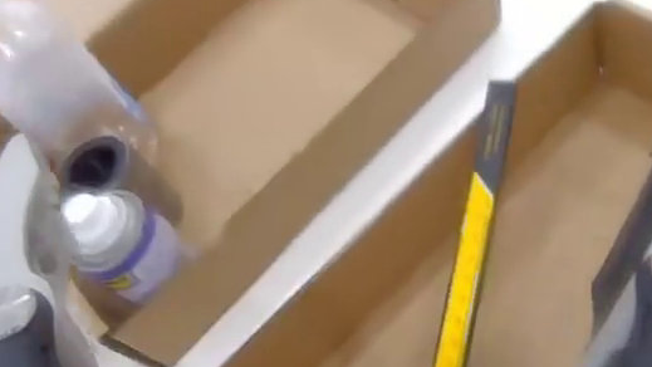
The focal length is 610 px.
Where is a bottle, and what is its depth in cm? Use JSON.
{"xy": [11, 50], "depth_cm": 33.7}
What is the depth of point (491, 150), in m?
0.304
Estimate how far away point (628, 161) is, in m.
0.342
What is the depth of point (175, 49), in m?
0.496
